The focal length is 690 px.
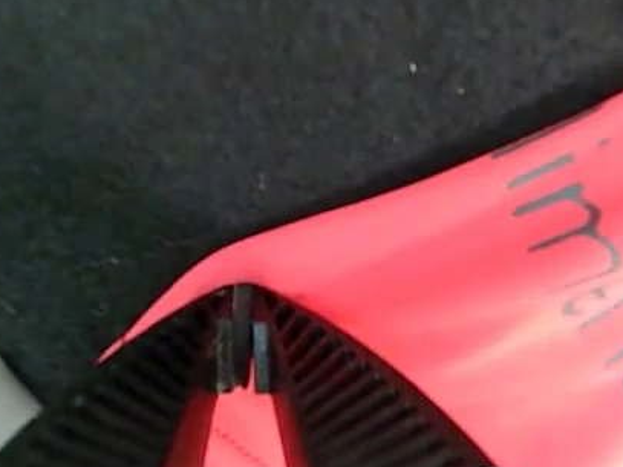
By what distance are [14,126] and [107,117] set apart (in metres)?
0.01

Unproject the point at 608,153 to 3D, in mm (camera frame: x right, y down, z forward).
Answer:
(46, -12, 108)

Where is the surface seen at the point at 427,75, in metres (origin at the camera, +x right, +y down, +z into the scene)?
(0.016, -0.022, 0.096)

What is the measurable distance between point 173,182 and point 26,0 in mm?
32

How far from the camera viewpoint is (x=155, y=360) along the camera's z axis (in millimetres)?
107

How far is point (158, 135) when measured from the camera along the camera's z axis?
98 mm

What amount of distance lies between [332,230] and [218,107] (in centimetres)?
3.3

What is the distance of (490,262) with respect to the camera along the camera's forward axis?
0.404 feet

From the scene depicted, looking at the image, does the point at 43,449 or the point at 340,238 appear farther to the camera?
the point at 340,238

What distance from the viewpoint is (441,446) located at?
0.09 metres

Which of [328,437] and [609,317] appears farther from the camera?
[609,317]

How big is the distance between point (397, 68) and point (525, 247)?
4.5cm

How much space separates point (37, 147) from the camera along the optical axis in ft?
0.32

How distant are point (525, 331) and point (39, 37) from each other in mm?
97

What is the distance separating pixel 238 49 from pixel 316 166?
22 mm

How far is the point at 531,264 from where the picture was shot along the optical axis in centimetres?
12.3

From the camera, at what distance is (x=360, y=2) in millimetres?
87

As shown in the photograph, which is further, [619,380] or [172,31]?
[619,380]

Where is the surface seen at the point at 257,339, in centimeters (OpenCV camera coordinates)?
(-0.9, 1.8, 11.7)

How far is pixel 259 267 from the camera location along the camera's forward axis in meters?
0.12

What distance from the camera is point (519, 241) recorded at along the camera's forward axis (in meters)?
0.12
